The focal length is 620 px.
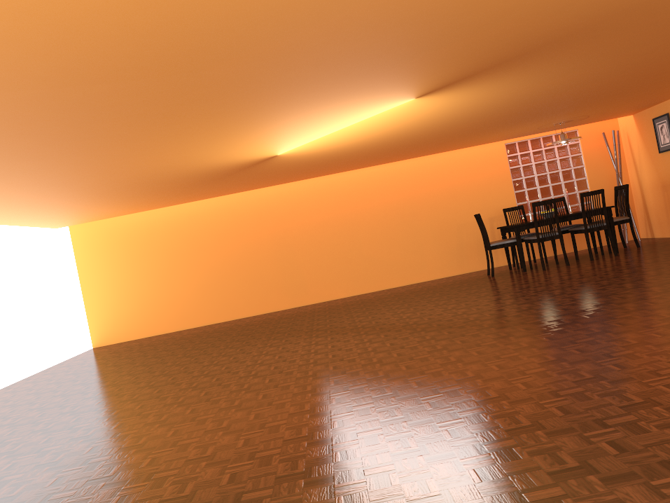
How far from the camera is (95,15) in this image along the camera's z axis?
2.13 metres

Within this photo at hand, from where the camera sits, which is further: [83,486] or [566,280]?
[566,280]

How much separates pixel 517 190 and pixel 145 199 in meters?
5.13

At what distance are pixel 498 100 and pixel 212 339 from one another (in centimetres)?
394

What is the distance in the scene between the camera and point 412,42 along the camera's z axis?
317cm

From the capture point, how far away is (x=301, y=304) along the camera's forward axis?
8.85 m

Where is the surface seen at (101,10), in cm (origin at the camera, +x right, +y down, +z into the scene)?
(-79, -82, 211)

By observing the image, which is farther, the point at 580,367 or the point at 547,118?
the point at 547,118

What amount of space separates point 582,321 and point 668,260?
8.64 feet

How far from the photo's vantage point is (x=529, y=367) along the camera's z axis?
3.05 m

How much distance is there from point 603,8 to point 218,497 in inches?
118

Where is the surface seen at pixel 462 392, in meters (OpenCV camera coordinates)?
(0.58, 0.64, 2.84)

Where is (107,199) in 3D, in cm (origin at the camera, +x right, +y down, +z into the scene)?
(-241, -55, 657)

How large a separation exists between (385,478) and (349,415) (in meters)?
0.82

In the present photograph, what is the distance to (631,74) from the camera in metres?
5.36

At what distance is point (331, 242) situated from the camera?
29.0 ft

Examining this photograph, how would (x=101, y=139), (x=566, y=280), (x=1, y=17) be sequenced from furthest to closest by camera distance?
(x=566, y=280)
(x=101, y=139)
(x=1, y=17)

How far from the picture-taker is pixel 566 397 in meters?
2.48

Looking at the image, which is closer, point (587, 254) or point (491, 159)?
point (587, 254)

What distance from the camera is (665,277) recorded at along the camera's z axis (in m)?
4.96

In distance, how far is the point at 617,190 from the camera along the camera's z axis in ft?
26.2

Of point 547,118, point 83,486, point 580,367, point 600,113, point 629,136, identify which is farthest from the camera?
point 629,136

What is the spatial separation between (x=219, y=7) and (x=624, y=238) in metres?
7.95
